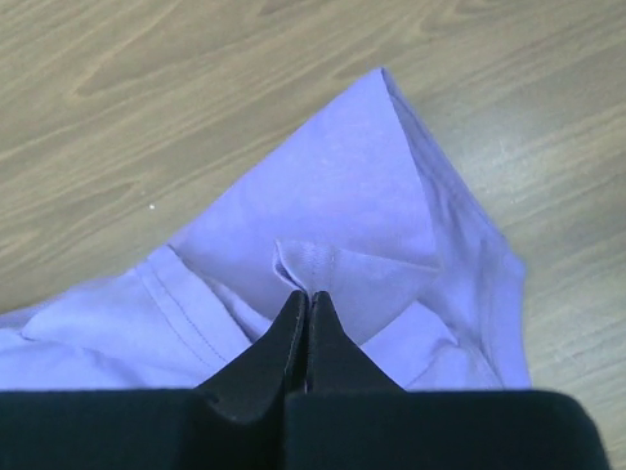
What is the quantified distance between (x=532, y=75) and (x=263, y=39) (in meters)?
0.161

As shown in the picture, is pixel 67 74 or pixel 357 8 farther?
pixel 67 74

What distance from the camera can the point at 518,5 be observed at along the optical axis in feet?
0.931

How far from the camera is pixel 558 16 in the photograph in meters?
0.279

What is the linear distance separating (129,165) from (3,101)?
4.16 inches

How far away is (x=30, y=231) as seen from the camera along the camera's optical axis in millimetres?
344

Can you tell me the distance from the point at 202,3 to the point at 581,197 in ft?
0.845

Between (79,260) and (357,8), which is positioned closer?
(357,8)

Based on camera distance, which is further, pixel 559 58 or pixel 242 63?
pixel 242 63

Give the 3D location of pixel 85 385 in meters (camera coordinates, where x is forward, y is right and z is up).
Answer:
(0.317, -0.142, -0.094)

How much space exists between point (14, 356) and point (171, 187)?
151mm

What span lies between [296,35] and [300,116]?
0.165 ft

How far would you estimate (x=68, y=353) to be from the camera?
31.9cm

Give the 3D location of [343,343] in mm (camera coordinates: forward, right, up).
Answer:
(103, 6, -22)

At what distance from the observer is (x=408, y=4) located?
11.66 inches

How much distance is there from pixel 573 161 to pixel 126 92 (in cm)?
27.7

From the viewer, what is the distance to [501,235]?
282 millimetres

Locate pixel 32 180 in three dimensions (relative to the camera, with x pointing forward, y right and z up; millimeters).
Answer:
(344, -188, 36)

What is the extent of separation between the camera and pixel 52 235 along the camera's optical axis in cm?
34.0

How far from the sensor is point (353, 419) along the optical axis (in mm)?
33

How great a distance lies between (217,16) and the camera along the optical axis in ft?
1.050
